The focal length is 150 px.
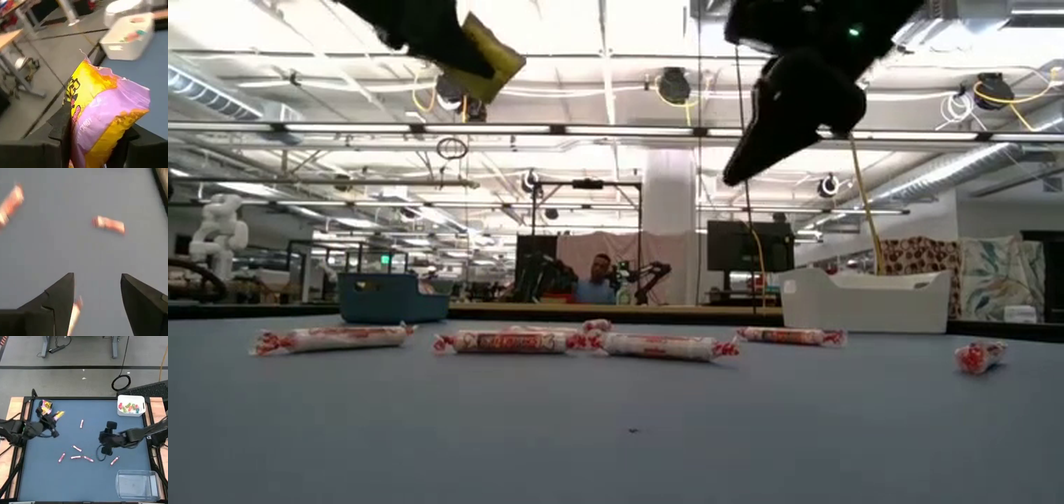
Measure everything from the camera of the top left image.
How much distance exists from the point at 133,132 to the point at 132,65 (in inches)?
19.87

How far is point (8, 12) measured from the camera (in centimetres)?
366.1

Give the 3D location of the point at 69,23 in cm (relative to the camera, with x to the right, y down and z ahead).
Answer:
(-41.6, -169.5, 419.5)

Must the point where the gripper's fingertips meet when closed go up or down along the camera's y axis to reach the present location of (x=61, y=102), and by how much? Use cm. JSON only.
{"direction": "down", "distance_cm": 21.2}

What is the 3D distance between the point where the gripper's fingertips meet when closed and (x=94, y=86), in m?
0.04

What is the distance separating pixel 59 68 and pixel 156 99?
2270mm

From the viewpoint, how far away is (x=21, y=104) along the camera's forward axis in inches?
88.77

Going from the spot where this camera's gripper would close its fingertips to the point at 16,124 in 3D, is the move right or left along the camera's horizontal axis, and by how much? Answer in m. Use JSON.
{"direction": "left", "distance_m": 0.914}

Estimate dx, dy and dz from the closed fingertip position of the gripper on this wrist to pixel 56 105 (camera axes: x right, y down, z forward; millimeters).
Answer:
(-359, 253, 1808)

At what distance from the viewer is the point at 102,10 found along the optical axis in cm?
383.5

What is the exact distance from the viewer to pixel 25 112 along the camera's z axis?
2064 millimetres

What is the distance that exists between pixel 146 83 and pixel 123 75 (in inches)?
3.29

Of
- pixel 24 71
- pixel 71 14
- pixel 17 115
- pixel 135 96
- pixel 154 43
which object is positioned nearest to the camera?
pixel 135 96

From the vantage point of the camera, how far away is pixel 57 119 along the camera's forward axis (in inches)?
2.99

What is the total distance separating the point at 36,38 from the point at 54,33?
0.74 metres

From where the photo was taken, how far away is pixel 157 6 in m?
1.52

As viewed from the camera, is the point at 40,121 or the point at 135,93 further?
the point at 40,121

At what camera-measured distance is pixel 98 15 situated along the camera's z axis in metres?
3.70

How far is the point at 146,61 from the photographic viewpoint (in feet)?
1.73

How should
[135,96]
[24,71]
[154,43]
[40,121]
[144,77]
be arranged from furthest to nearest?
[24,71], [40,121], [154,43], [144,77], [135,96]

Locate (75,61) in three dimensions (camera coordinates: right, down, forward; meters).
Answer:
(-0.142, -0.378, 2.533)

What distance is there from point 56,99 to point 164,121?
174.6 centimetres

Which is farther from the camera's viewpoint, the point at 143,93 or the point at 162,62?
the point at 162,62

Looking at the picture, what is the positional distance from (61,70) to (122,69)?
2.03 meters

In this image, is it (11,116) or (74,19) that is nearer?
(11,116)

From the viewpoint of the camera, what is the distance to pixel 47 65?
9.403 ft

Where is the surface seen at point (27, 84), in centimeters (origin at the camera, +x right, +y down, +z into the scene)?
(-87.5, 1.1, 226.0)
